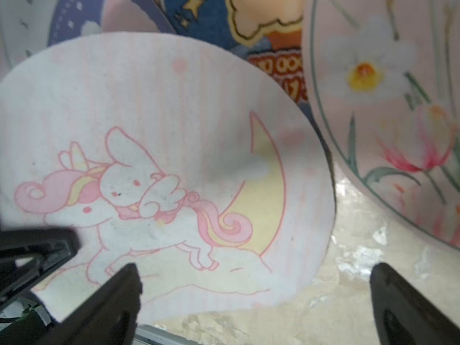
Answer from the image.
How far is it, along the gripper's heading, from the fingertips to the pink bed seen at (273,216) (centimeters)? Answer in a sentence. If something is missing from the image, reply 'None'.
None

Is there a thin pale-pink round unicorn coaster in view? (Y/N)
Y.

